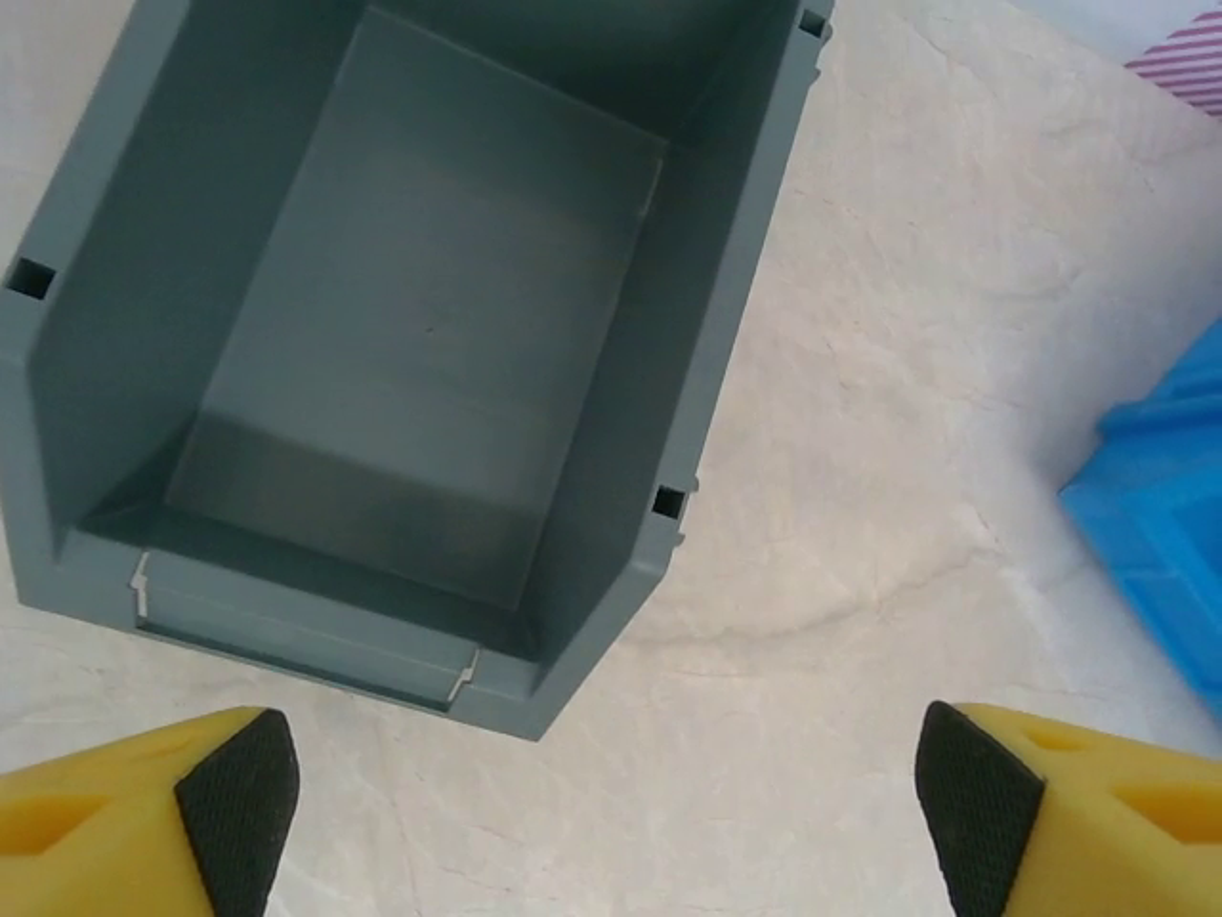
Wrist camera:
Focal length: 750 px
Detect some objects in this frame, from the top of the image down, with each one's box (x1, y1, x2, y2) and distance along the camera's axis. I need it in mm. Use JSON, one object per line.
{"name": "gray plastic bin", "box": [0, 0, 831, 737], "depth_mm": 278}
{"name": "blue plastic bin", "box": [1060, 323, 1222, 716], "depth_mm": 291}

